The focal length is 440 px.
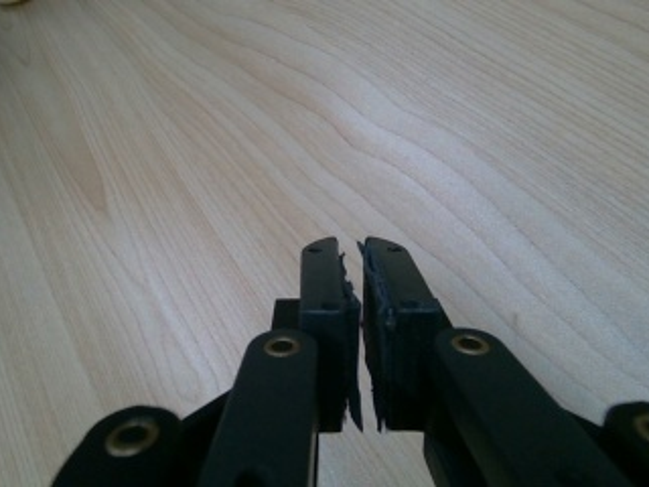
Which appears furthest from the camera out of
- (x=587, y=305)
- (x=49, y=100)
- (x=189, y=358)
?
(x=49, y=100)

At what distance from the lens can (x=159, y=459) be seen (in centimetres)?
5.1

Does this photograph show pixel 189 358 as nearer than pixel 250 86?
Yes

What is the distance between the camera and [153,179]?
21.0cm

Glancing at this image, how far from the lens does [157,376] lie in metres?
0.169

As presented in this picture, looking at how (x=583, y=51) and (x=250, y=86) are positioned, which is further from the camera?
(x=250, y=86)

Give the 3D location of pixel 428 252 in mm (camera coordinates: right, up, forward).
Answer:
(39, -3, 165)

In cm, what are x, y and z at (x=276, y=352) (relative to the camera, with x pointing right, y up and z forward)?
(-0.8, -1.7, 6.9)

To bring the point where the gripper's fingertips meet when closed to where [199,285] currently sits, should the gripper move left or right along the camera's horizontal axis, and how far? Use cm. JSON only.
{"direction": "left", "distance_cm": 5.7}

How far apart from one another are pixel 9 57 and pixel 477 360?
34.3 centimetres

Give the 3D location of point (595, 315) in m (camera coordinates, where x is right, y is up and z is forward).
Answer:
(0.088, -0.023, 0.145)

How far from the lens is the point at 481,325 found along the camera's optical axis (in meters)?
0.151

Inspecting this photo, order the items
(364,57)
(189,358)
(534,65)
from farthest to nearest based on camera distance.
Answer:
(364,57)
(534,65)
(189,358)

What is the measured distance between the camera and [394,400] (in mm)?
76

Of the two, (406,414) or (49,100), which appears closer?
(406,414)

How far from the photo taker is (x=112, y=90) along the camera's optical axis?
0.244 m

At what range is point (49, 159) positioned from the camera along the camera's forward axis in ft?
0.763

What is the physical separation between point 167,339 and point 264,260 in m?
0.050

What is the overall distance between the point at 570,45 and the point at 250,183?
0.491 ft

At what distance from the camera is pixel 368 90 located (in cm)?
20.3

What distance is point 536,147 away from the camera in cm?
17.3

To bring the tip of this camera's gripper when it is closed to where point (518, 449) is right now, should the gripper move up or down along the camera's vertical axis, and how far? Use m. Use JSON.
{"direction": "down", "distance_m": 0.017}

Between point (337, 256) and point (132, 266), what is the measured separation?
0.129m

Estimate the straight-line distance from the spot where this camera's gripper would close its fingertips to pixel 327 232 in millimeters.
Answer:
66

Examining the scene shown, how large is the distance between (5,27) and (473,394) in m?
0.376

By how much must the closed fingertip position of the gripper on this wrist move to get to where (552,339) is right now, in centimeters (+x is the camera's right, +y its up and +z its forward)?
(6.8, -2.5, 3.2)

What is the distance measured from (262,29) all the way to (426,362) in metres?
0.218
